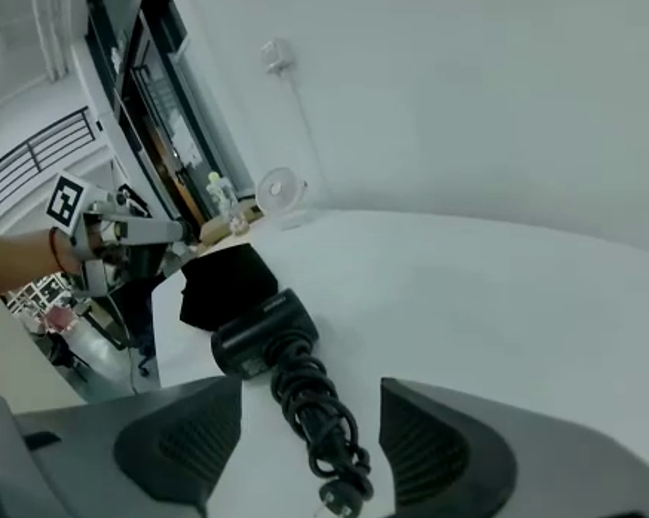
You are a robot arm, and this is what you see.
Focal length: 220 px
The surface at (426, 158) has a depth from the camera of 50.0 cm.
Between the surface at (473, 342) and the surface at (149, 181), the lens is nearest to the surface at (473, 342).
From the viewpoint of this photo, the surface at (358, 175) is 65.1 cm away.
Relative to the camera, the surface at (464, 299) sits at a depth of 26.6 cm.
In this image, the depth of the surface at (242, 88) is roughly 68.5 cm.
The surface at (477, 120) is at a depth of 38.4 cm.
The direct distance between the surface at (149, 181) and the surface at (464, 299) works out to 457.7 cm.
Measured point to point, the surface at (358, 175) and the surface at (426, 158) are 21.0 cm apart.
